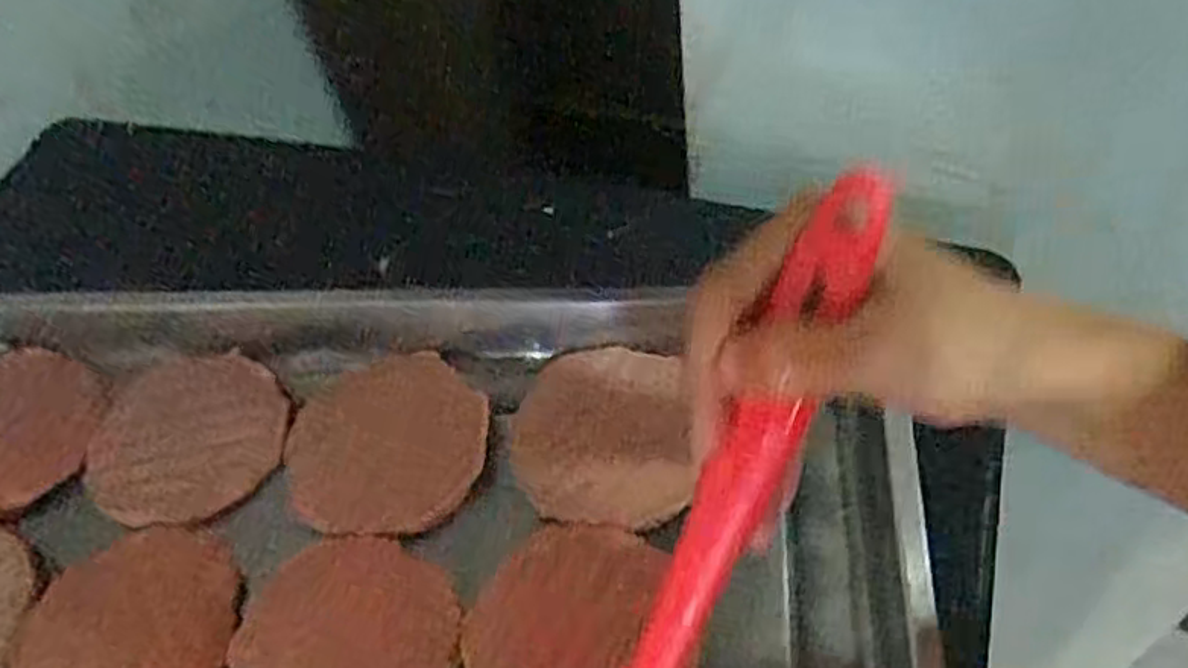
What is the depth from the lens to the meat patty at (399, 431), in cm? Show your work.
Edge pixels: (285, 445), (487, 445)
Actual size across the line of sight ~ 11.4 cm
Size in the image = 487 - 285 = 202 px
Focal length ~ 930 px
Distance from the camera = focal length * actual size / size in the image = 930 * 11.4 / 202 = 52.5 cm
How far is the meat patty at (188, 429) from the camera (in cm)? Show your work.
Edge pixels: (89, 444), (283, 444)
Actual size across the line of sight ~ 11.3 cm
Size in the image = 283 - 89 = 194 px
Distance from the camera = focal length * actual size / size in the image = 930 * 11.3 / 194 = 54.2 cm
